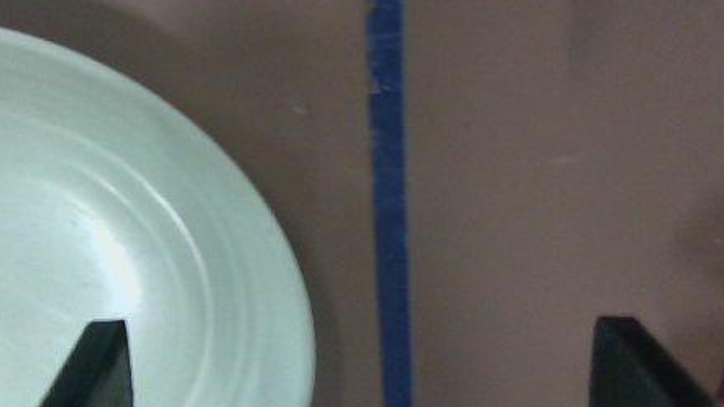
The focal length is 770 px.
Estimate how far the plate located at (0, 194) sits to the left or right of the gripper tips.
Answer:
9.5 centimetres left
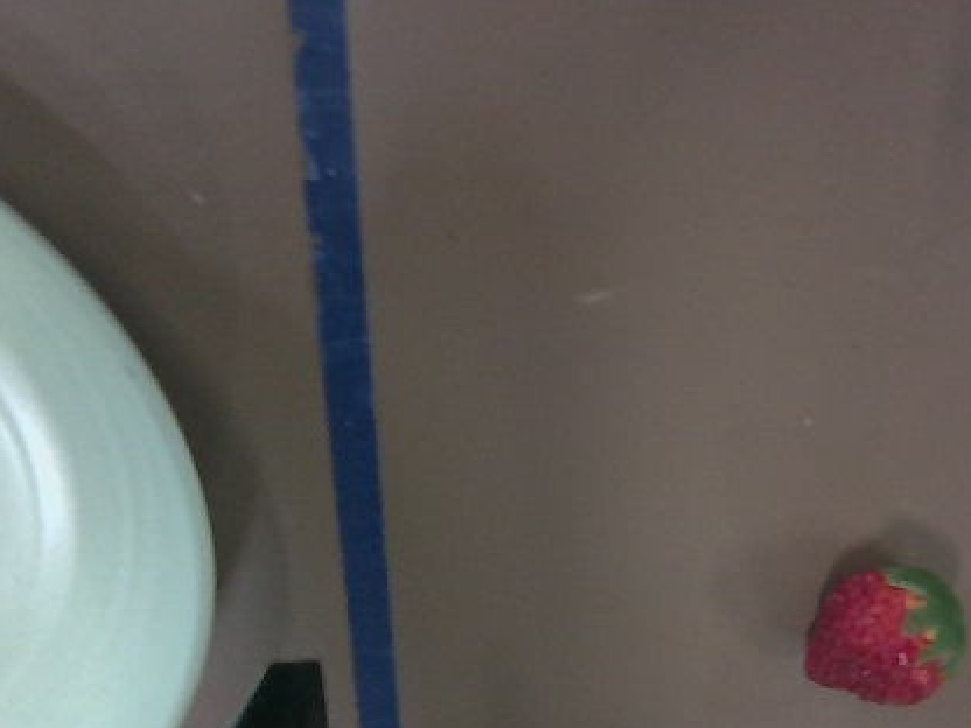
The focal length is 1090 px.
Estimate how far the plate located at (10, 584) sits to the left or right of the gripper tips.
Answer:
12.8 centimetres left
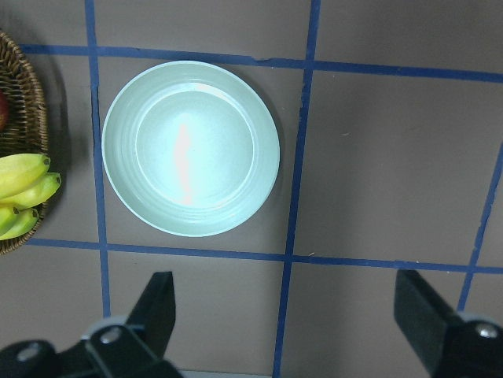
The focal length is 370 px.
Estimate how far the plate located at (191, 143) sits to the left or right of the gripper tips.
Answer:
9.4 centimetres left
